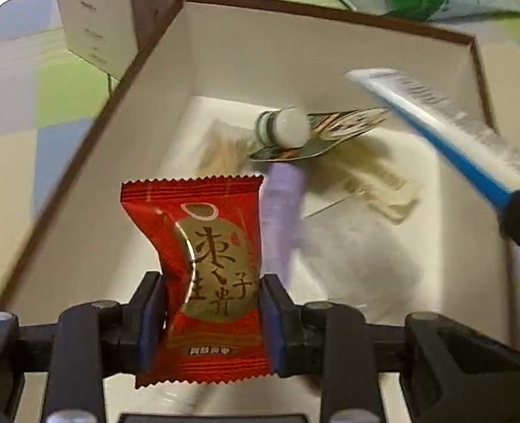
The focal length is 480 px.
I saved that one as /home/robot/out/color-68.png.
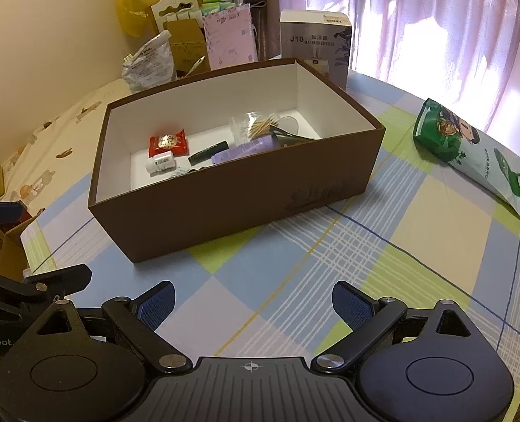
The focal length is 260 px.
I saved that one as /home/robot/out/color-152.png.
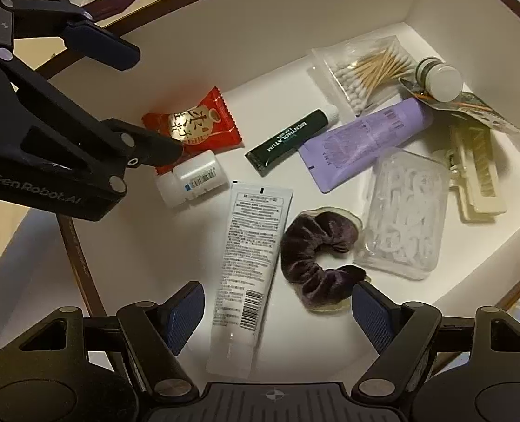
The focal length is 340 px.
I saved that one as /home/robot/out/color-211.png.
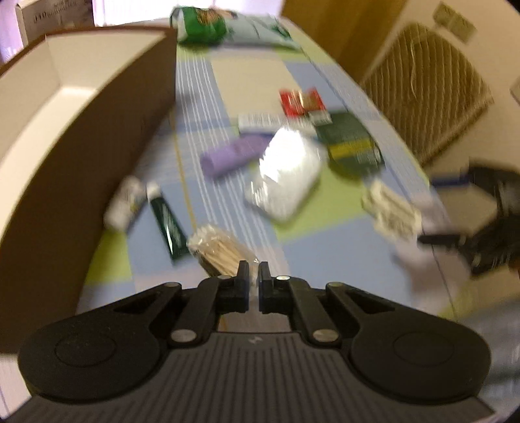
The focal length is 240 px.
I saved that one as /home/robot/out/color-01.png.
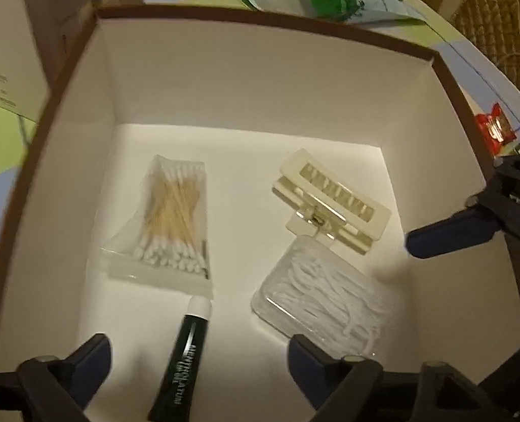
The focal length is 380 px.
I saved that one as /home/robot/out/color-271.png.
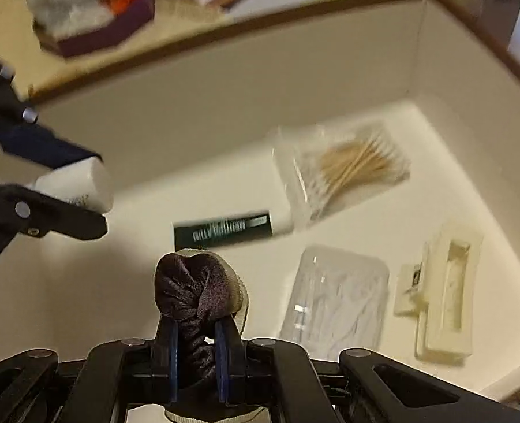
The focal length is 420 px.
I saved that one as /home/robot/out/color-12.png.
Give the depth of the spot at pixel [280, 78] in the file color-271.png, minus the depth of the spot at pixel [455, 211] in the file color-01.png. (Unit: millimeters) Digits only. -393
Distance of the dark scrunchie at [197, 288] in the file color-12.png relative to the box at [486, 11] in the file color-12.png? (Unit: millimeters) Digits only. 342
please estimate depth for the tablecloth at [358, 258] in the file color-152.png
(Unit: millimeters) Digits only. 315
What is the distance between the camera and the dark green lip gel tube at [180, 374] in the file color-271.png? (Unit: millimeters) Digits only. 203
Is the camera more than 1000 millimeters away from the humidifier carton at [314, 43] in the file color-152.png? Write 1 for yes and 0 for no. 0
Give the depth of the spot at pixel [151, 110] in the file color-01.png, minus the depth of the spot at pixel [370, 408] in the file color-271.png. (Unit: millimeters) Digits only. 165
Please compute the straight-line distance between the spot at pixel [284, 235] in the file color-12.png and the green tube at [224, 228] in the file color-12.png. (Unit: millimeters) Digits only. 43
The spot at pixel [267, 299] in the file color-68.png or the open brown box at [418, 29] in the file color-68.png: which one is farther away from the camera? open brown box at [418, 29] in the file color-68.png
